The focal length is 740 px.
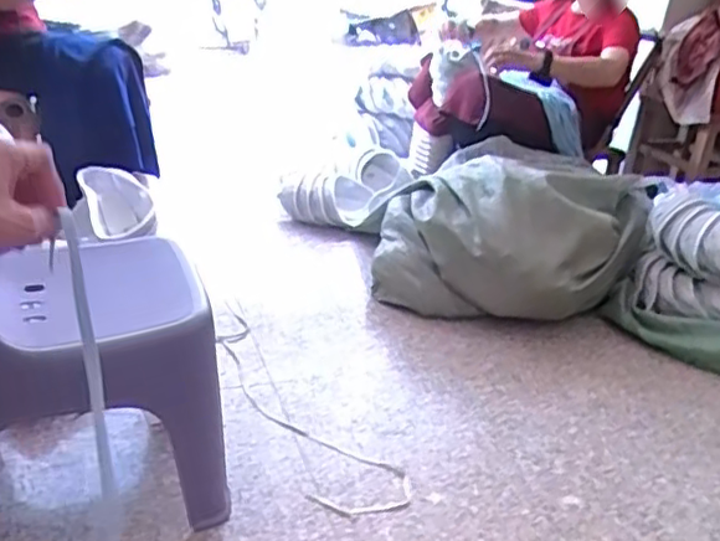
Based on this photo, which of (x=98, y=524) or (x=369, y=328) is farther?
(x=369, y=328)

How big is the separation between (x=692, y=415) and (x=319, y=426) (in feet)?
2.536

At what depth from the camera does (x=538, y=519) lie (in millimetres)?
1186

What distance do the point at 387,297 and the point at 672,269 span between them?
2.273 feet

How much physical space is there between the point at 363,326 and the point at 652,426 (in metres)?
0.625

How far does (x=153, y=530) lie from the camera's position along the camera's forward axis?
1.059 meters

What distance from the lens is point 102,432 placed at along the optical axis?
1.204 metres

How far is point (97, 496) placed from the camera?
1.119 meters

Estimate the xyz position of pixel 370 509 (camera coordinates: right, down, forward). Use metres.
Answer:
(0.017, 0.374, 1.161)

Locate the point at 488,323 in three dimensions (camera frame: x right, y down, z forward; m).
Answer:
(0.302, 0.124, 1.741)

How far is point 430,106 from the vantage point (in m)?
2.277

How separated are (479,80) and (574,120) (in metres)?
0.329

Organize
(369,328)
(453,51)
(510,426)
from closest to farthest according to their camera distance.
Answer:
1. (510,426)
2. (369,328)
3. (453,51)

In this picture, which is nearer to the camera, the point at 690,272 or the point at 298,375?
the point at 298,375

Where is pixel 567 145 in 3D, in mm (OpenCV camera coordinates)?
(630, -378, 2246)

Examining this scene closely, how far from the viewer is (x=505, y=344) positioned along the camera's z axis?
5.543 feet

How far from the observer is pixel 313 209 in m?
2.106

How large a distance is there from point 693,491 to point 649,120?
1.594m

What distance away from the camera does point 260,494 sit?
1.149m

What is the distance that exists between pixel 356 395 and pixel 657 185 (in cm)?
104.7

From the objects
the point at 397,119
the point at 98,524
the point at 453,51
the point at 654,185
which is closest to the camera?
the point at 98,524

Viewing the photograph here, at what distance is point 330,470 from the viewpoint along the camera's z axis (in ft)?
4.006

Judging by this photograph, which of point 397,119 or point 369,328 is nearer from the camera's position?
point 369,328
